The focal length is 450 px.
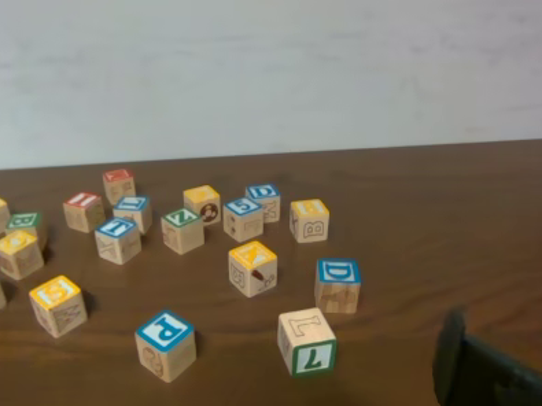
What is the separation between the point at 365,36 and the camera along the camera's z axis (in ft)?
1.930

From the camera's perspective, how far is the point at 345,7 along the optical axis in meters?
0.568

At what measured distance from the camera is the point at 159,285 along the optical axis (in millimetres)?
378

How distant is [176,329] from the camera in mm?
291

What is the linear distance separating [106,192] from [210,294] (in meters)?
0.232

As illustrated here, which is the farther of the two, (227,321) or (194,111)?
(194,111)

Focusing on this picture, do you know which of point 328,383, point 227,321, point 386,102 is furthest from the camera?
point 386,102

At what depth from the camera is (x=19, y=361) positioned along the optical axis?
0.973 ft

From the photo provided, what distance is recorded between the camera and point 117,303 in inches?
13.94

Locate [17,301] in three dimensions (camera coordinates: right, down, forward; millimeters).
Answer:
(-216, 84, 351)

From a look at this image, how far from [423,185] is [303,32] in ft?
0.781

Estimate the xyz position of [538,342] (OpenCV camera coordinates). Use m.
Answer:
(0.189, 0.100, 0.343)

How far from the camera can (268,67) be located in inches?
23.00

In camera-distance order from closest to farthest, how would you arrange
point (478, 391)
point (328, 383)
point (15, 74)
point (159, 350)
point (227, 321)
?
point (478, 391)
point (159, 350)
point (328, 383)
point (227, 321)
point (15, 74)

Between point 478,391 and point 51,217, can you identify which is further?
point 51,217

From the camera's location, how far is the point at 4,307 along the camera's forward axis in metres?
0.341

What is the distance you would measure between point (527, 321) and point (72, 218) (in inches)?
16.33

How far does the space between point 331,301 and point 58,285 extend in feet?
0.694

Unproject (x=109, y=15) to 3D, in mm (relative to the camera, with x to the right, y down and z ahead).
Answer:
(-195, -225, 519)

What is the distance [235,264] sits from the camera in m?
0.368

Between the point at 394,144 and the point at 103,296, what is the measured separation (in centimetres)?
46.8

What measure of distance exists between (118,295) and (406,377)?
0.229 meters
